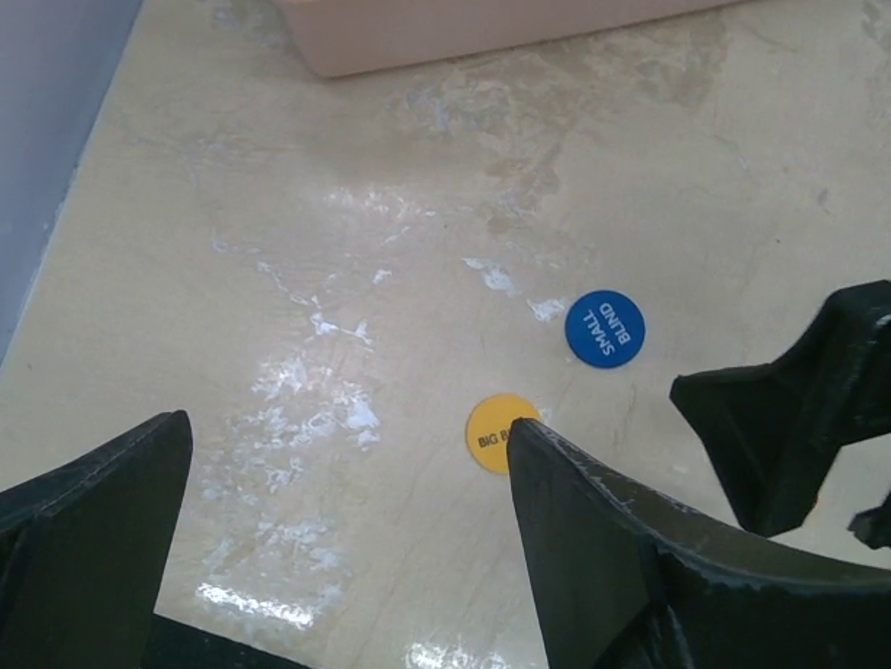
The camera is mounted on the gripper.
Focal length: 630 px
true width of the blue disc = 5.0 centimeters.
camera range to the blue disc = 39.0 centimeters.
